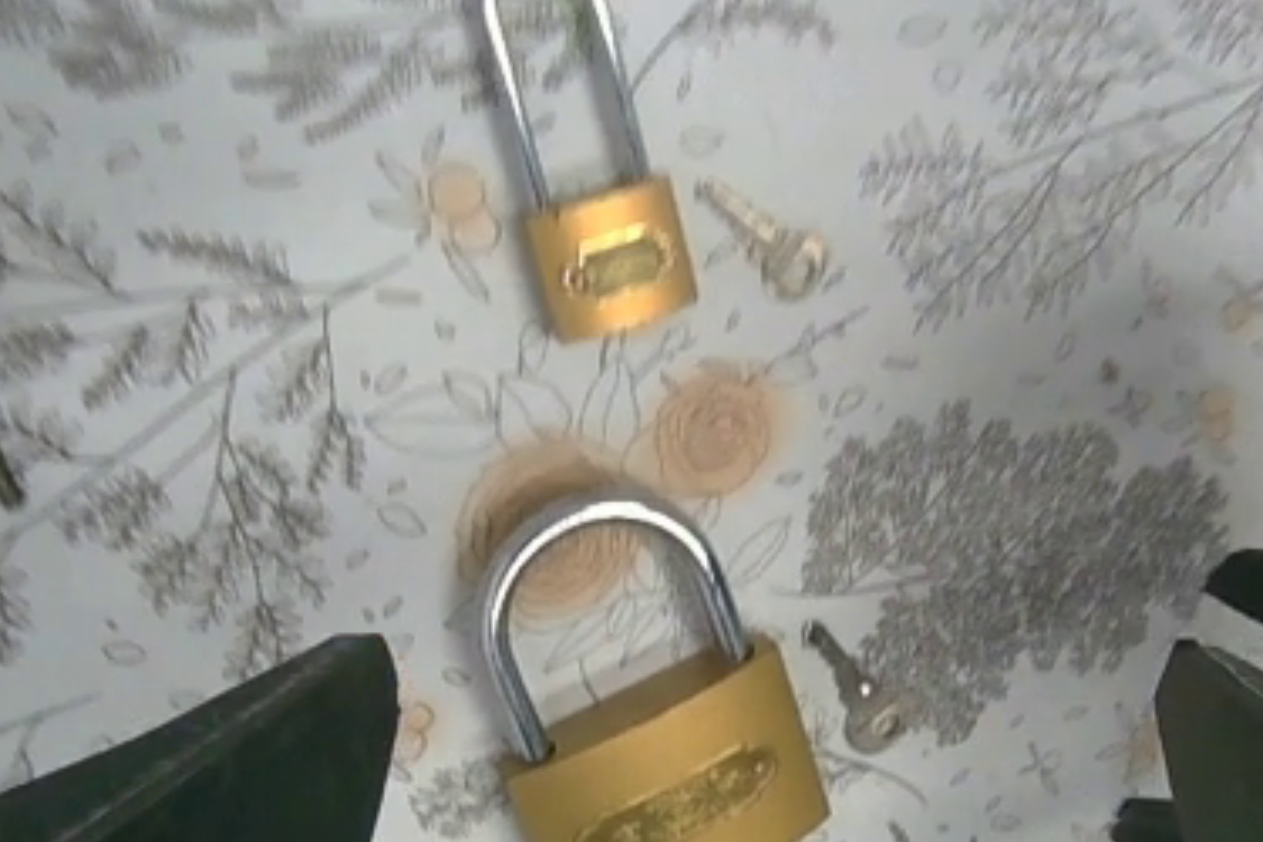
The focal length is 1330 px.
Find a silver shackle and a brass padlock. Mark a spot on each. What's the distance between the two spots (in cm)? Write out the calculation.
Silver shackle: pixel (550, 523), depth ≈ 26.8 cm
Brass padlock: pixel (655, 799), depth ≈ 28.9 cm
Difference in the image plane ≈ 6.3 cm
Depth difference = 28.9 - 26.8 = 2.1 cm
Distance = sqrt(difference in the image plane^2 + depth difference^2) = sqrt(6.3^2 + 2.1^2) = 6.6 cm
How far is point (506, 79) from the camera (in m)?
0.246
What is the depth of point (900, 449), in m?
0.310
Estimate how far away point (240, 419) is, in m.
0.246
